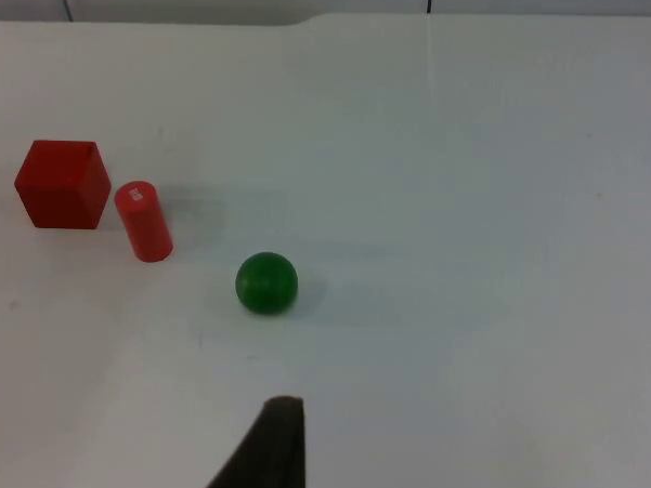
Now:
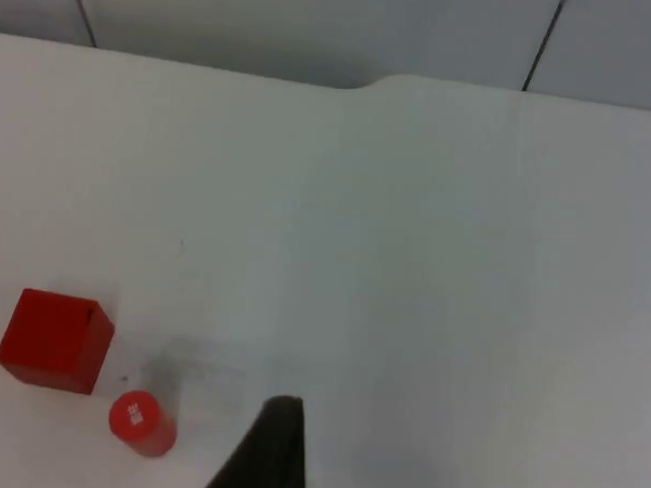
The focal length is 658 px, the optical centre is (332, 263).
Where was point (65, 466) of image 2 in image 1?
[78, 277]
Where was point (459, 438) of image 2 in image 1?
[411, 224]
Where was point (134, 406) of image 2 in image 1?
[135, 190]
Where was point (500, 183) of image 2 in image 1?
[419, 67]
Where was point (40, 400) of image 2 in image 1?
[52, 238]
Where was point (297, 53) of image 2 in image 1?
[241, 8]
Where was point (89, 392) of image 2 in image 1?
[94, 227]
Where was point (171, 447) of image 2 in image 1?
[169, 255]
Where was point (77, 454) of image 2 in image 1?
[88, 268]
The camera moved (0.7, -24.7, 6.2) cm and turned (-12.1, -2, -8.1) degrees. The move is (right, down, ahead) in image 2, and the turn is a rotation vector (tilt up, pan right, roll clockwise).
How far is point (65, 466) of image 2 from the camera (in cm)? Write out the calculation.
Match in image 1: (78, 277)
Lens distortion: small
With the camera's turn undone = (78, 277) rotated by (12.1, 2, 8.1) degrees = (109, 103)
Disparity in y = 103 - 466 = -363 px
Pixels from centre = 103 - 263 = -160 px
Depth = (focal length * move down - pixels from centre * move ahead) / disparity = (658 * (-24.7) - (-160) * 6.2) / (-363) = (-16252.6 - (-992)) / (-363) = -15260.6 / (-363) = 42.0 cm
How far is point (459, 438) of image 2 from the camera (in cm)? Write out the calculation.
Match in image 1: (411, 224)
Lens distortion: small
With the camera's turn undone = (411, 224) rotated by (12.1, 2, 8.1) degrees = (453, 94)
Disparity in y = 94 - 438 = -344 px
Pixels from centre = 94 - 263 = -169 px
Depth = (focal length * move down - pixels from centre * move ahead) / disparity = (658 * (-24.7) - (-169) * 6.2) / (-344) = (-16252.6 - (-1047.8)) / (-344) = -15204.8 / (-344) = 44.2 cm
